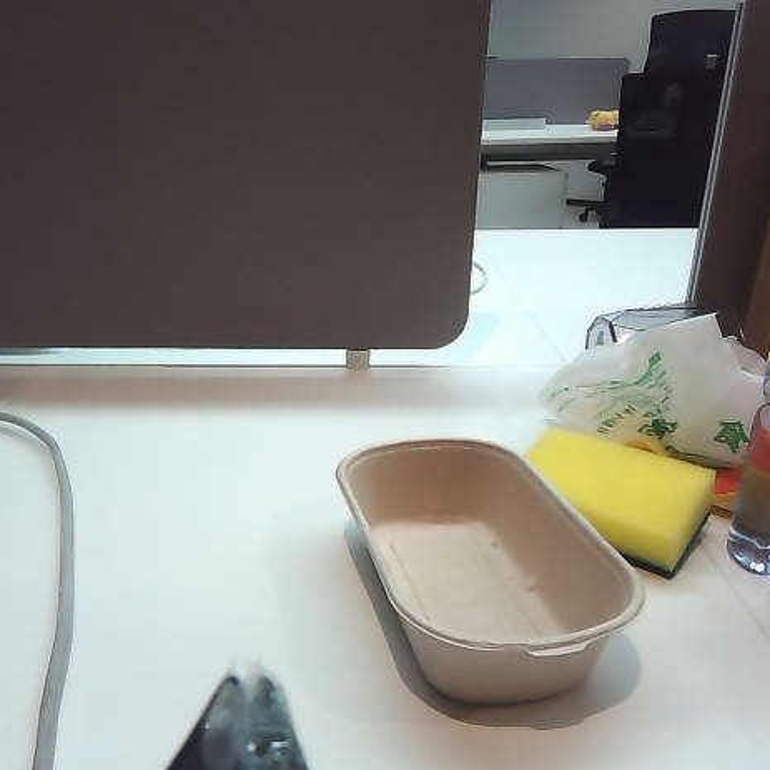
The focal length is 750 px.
Would you say the plastic bag at pixel <676, 389> is left or right of the gripper? Answer: Right.
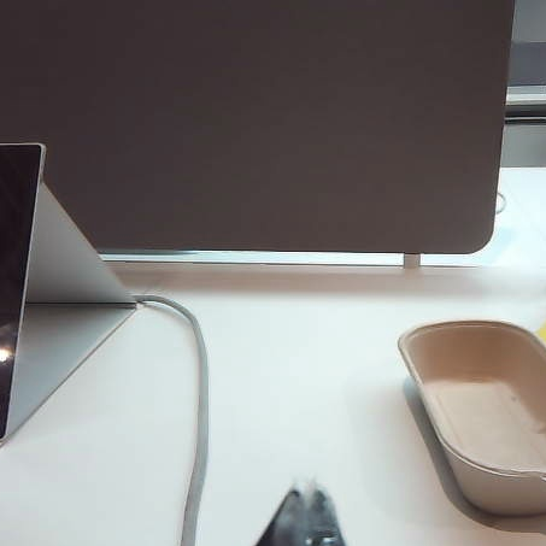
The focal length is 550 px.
Would you say the beige pulp tray at pixel <528, 434> is left or right of the gripper? Answer: Right.
